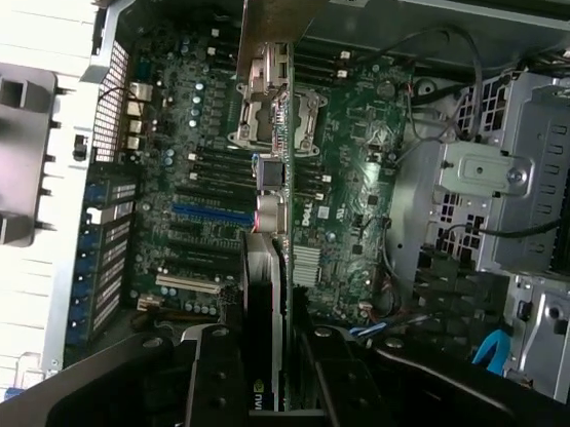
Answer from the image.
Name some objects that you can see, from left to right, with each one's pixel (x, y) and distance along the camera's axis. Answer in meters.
green motherboard: [196, 199]; 0.454 m
black cable: [428, 99]; 0.465 m
black cable: [450, 30]; 0.348 m
black cable: [544, 228]; 0.380 m

